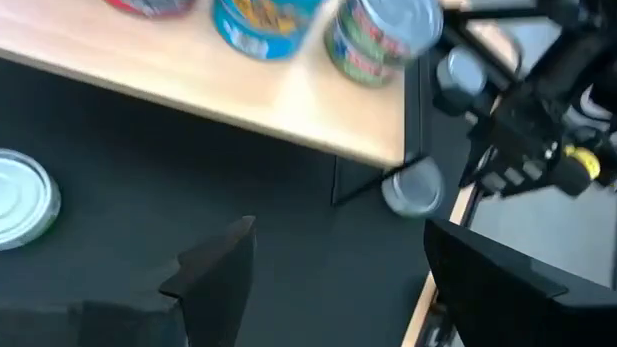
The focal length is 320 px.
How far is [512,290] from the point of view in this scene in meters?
0.066

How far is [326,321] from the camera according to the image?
37.5 cm

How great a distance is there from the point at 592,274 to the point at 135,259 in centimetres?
236.4

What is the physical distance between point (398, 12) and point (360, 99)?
0.255ft

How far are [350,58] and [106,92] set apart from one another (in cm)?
27.6

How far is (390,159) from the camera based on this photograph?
29.5 centimetres

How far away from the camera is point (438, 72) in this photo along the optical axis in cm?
56.7

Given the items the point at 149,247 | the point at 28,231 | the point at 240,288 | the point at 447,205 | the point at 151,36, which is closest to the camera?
the point at 240,288

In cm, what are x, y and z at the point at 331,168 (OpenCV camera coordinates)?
(3.1, -0.7, 44.2)

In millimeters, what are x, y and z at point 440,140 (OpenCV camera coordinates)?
(218, -54, 534)

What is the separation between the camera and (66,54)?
0.722ft

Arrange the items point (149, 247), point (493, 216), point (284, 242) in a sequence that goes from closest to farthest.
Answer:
point (149, 247), point (284, 242), point (493, 216)

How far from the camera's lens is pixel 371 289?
409mm

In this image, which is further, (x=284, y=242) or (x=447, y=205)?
(x=447, y=205)

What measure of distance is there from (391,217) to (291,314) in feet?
0.623

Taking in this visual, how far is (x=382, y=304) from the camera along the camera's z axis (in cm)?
40.8

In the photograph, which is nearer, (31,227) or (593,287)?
(593,287)

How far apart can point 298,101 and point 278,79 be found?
25mm

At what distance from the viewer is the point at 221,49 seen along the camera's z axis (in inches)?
10.47

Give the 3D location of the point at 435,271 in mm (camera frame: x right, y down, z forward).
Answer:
(39, 30, 98)

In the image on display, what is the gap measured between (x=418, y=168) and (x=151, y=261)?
35.7 cm

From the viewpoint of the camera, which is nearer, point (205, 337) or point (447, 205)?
point (205, 337)

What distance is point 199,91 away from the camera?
0.247 m
